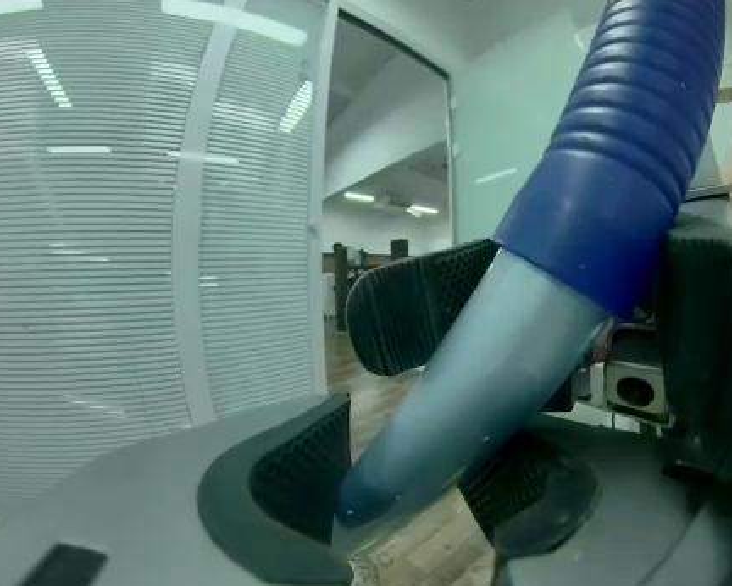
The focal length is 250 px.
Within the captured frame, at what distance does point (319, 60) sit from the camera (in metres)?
0.882

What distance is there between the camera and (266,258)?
0.907 meters

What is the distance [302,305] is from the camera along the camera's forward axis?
99.4cm

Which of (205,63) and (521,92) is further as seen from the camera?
(521,92)

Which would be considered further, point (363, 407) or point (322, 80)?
point (363, 407)

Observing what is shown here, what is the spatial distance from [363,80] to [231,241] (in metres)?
3.459

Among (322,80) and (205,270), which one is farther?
(322,80)

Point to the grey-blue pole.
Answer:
(482, 370)

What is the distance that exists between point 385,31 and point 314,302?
1539 millimetres

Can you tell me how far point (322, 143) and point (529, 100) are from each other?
1088mm

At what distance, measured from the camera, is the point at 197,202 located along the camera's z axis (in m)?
0.754

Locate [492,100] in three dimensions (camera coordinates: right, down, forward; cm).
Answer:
(71.2, -111.3, 113.0)

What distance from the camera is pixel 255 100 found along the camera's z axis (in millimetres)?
792

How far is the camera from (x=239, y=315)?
874 mm

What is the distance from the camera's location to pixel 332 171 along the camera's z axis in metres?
3.951

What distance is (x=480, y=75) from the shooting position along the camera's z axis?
115.4 centimetres

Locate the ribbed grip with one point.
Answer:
(626, 107)

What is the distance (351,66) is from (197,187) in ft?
10.563

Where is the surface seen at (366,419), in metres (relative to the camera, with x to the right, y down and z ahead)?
(-0.006, 0.863, 1.675)
